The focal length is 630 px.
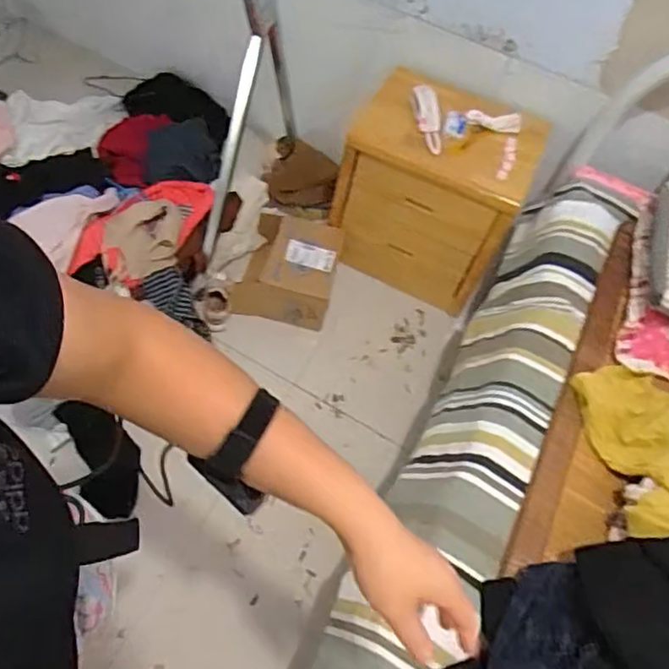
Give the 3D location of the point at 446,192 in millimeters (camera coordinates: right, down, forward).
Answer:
(265, -342, 1498)

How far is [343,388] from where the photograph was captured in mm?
1626

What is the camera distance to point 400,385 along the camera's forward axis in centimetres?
166.6

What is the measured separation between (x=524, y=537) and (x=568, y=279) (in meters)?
0.585

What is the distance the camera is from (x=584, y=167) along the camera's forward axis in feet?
4.992

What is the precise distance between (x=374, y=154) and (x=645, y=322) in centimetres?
67.1

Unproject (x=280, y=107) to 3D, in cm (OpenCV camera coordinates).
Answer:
(-15.3, -63.8, 170.7)

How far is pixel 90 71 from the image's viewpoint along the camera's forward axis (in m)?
2.008

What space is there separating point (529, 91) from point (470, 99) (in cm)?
14.7

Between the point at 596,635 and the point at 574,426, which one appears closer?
the point at 596,635

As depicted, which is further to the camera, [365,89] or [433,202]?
[365,89]

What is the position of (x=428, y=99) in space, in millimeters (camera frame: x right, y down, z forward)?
(226, -568, 1487)

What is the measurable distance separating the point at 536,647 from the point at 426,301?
3.271ft

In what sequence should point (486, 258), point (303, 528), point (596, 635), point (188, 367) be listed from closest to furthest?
point (188, 367) < point (596, 635) < point (303, 528) < point (486, 258)

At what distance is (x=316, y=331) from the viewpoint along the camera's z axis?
5.515 feet

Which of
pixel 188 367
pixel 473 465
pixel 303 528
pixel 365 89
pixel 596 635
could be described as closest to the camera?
pixel 188 367

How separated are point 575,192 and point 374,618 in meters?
1.071

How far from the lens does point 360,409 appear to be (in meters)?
1.615

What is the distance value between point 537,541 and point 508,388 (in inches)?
11.17

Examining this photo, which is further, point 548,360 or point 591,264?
point 591,264

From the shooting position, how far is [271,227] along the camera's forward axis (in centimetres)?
172.6

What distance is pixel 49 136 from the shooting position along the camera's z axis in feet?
5.620

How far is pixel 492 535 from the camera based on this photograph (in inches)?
42.15
